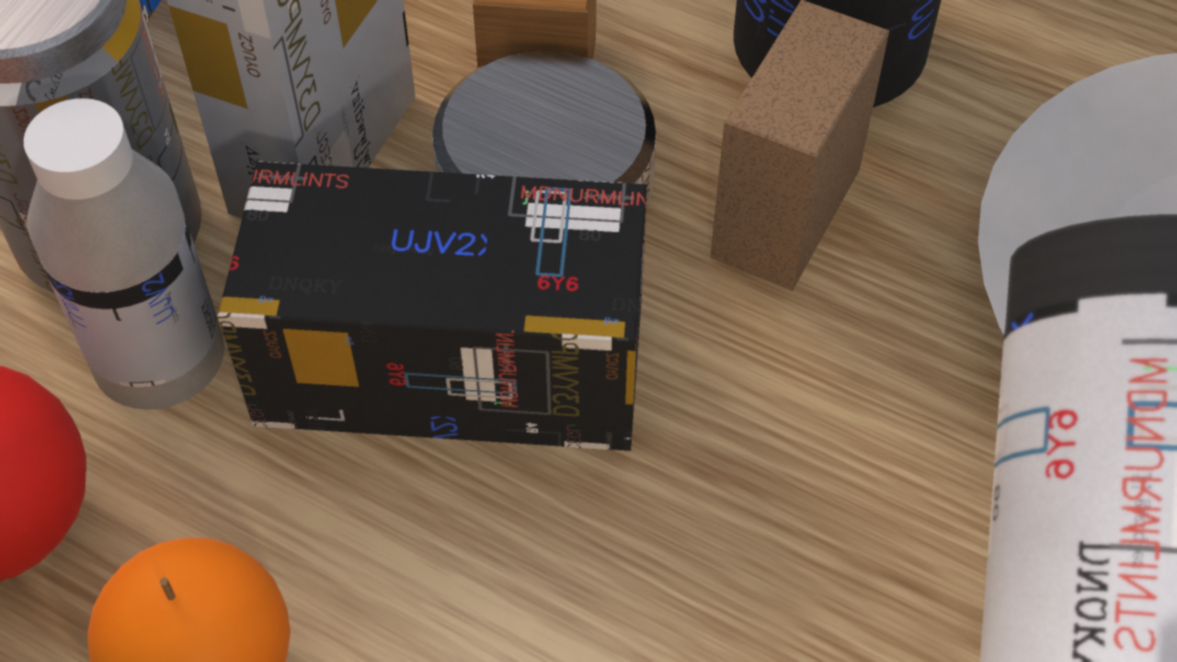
The scene depth at the bottle at (119,258) is 51.2 cm.
The scene depth at pixel (474,562) is 54.6 cm.
From the viewpoint of this photo, the box at (438,304) is 52.1 cm away.
